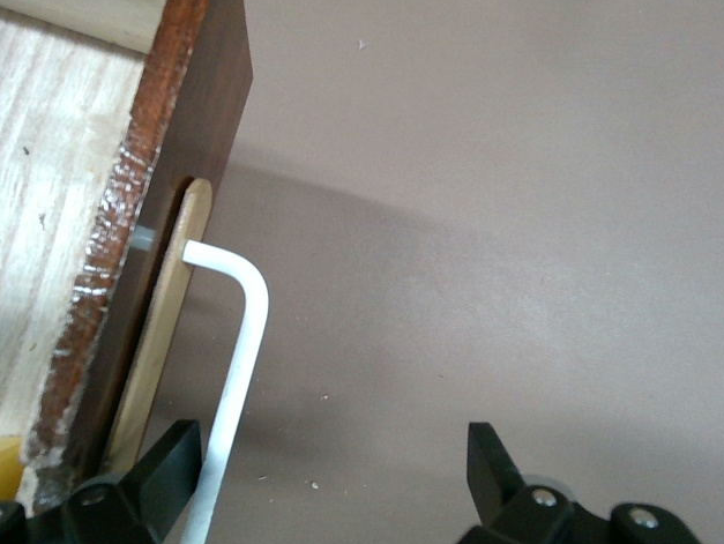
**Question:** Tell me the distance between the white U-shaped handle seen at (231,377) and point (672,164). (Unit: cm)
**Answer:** 34.3 cm

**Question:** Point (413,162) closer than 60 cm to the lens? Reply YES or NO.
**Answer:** YES

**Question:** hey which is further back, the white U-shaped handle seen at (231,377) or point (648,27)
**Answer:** point (648,27)

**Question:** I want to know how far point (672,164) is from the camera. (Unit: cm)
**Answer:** 32.4 cm

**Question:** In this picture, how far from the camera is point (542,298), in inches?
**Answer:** 12.0 in

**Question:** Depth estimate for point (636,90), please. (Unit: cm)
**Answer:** 32.7 cm

